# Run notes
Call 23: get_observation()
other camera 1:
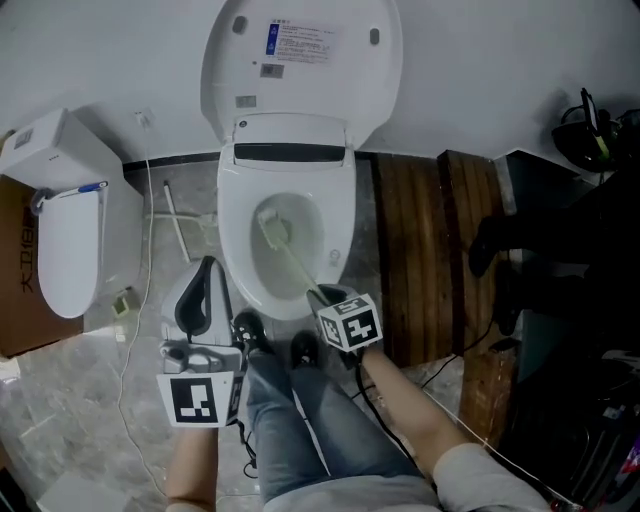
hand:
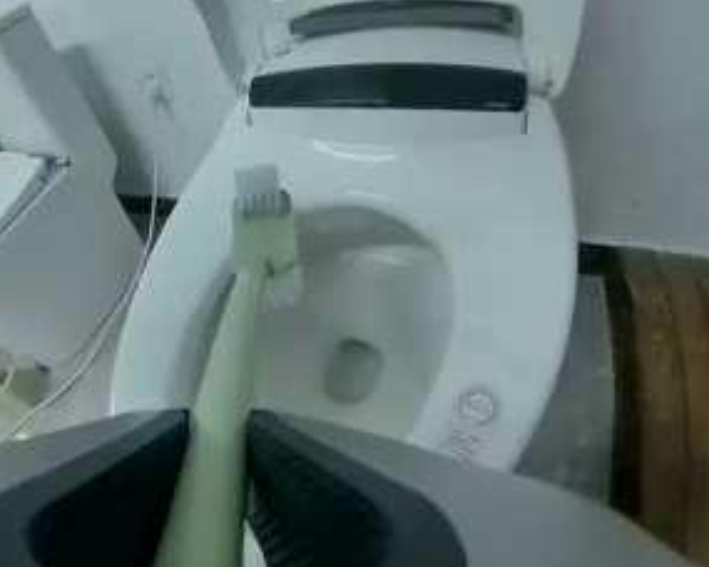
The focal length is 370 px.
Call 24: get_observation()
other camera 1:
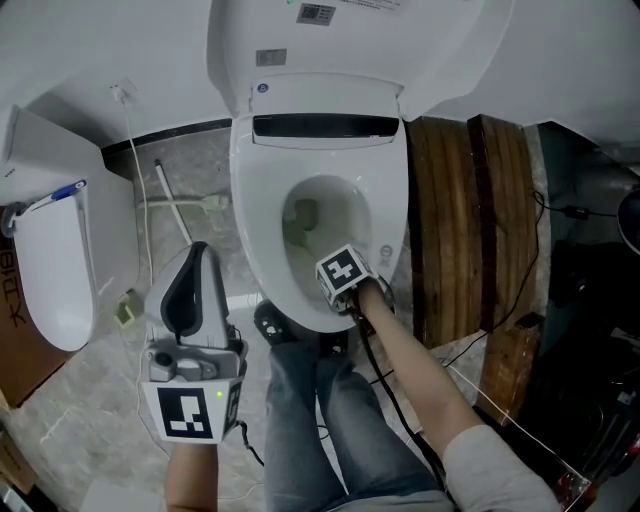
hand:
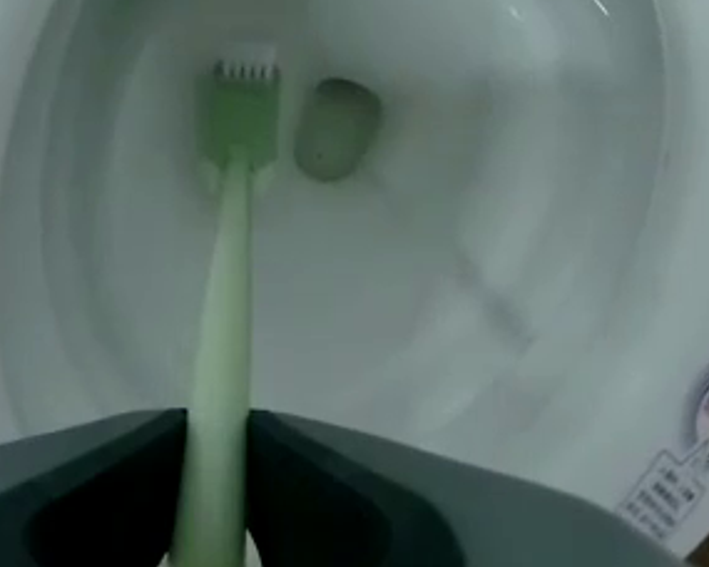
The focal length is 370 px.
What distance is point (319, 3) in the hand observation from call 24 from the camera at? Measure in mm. 246 mm
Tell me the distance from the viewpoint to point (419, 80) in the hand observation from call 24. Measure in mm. 293 mm
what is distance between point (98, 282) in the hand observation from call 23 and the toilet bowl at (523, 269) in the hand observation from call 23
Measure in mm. 846 mm
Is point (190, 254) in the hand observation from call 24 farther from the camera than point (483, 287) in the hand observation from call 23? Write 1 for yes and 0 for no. 0
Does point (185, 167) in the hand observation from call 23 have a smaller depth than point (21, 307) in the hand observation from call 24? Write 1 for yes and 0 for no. 0
